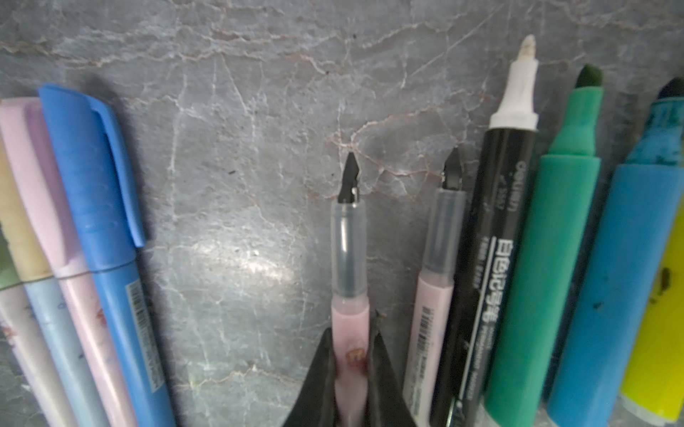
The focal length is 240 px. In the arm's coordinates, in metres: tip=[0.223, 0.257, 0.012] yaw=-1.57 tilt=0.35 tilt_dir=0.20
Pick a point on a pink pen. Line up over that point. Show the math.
Pink pen: at (355, 349)
Going straight down, the gripper lands at: (348, 337)
Error right in the image ≈ 0.003 m
Error up in the image ≈ 0.010 m (measured parallel to the ground, though from here the point appears below the landing spot)
Image right, in the arm's axes = (cos(yaw), sin(yaw)) = (cos(-1.57), sin(-1.57)) = (0.001, -1.000)
Image up, in the arm's axes = (-sin(yaw), cos(yaw)) = (1.000, 0.001)
Move = error right × image right + error up × image up = 0.003 × (0.001, -1.000) + 0.010 × (1.000, 0.001) = (0.010, -0.003) m
New position = tip + move = (0.223, 0.257) + (0.010, -0.003) = (0.233, 0.254) m
Length of the move = √(0.010² + (-0.003)²) = 0.010 m
Lined up before the move (within 0.02 m)? 0.010 < 0.02, so yes
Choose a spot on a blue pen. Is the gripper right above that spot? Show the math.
Blue pen: at (91, 156)
Going straight down, the gripper lands at: (348, 337)
Error right in the image ≈ -0.084 m
Error up in the image ≈ 0.066 m
Image right, in the arm's axes = (cos(yaw), sin(yaw)) = (cos(-1.57), sin(-1.57)) = (0.001, -1.000)
Image up, in the arm's axes = (-sin(yaw), cos(yaw)) = (1.000, 0.001)
Move = error right × image right + error up × image up = -0.084 × (0.001, -1.000) + 0.066 × (1.000, 0.001) = (0.066, 0.084) m
New position = tip + move = (0.223, 0.257) + (0.066, 0.084) = (0.289, 0.341) m
Length of the move = √(0.066² + 0.084²) = 0.107 m
Lined up (within 0.02 m)? 0.107 ≥ 0.02, so no
